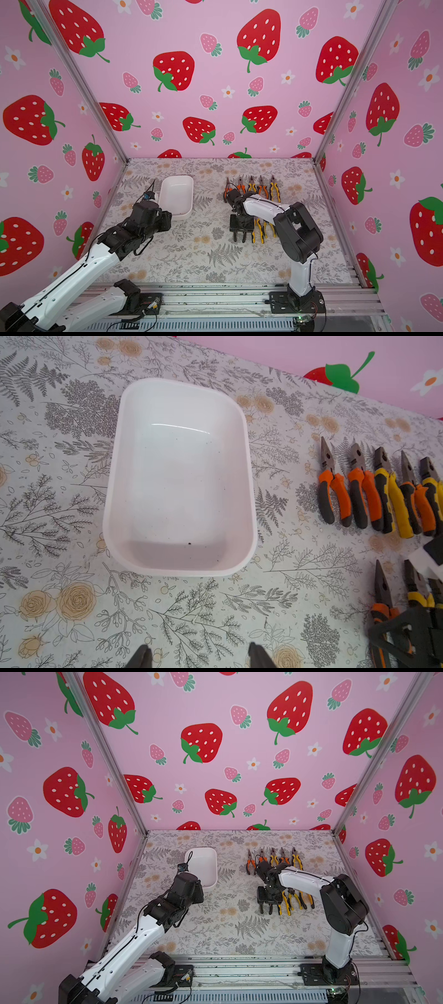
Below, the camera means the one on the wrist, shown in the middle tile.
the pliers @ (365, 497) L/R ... Right.
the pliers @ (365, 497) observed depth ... 369 millimetres.
